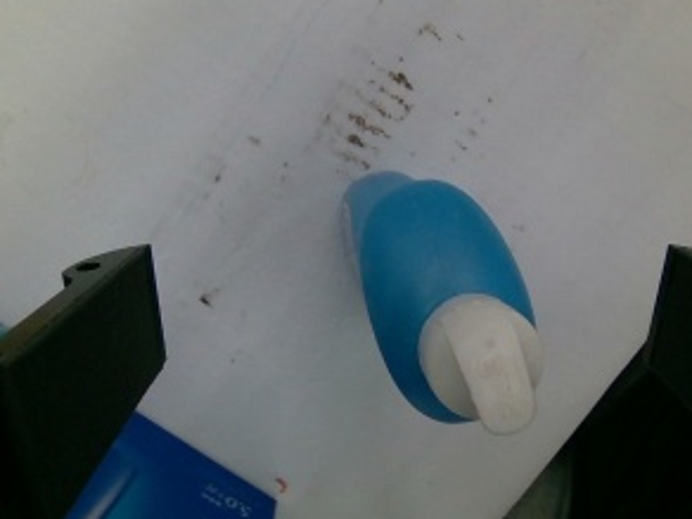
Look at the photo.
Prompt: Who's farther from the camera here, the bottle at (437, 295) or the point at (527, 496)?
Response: The point at (527, 496).

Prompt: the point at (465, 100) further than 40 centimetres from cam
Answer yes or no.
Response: No.

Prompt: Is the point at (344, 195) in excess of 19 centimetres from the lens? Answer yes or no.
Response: Yes.

